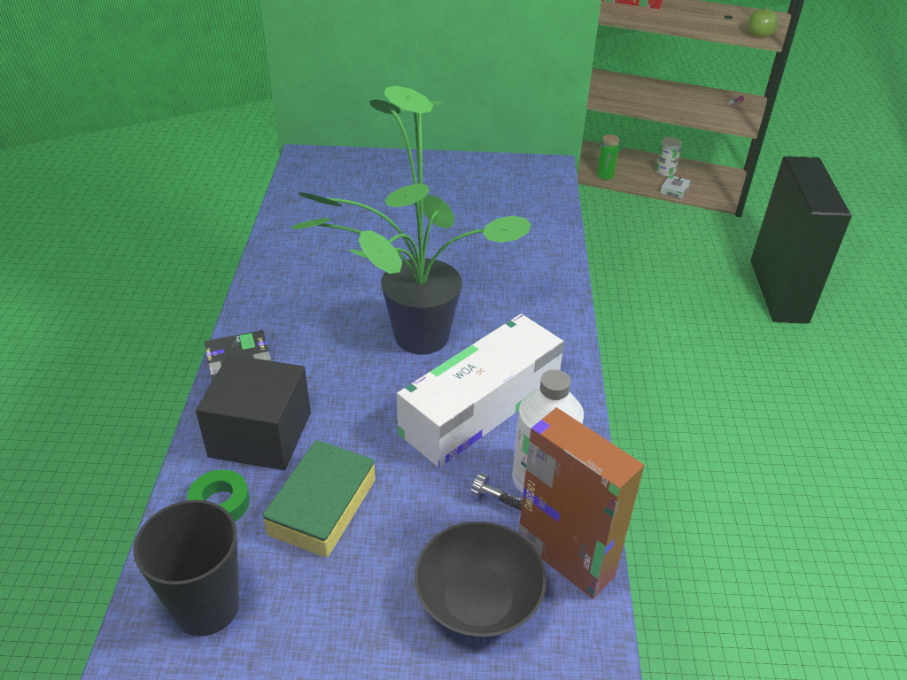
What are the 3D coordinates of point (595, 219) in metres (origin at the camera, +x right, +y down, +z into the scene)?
(0.446, -0.380, 2.683)

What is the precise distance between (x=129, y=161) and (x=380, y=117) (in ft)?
5.697

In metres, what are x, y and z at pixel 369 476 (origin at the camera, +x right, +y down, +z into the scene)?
(-0.091, 0.148, 0.924)

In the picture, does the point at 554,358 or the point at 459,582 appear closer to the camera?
the point at 459,582

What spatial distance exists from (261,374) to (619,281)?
5.434 ft

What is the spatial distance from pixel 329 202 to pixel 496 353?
0.261m

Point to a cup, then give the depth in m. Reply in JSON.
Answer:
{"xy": [188, 555], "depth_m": 0.820}

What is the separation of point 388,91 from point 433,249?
458 mm

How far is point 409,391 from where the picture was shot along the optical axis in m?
0.954

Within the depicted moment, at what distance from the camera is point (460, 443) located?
96.7cm

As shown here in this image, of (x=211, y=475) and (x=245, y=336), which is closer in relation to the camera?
(x=211, y=475)

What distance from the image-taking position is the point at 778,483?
1.907 meters

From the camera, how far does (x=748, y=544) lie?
1785 mm

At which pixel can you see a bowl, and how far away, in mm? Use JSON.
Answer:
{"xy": [480, 579], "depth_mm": 852}

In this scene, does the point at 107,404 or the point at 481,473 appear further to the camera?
the point at 107,404

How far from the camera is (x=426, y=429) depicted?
0.941m

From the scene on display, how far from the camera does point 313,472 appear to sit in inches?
35.80

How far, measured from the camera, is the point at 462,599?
83.4cm

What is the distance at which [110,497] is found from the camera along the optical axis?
1.841 m
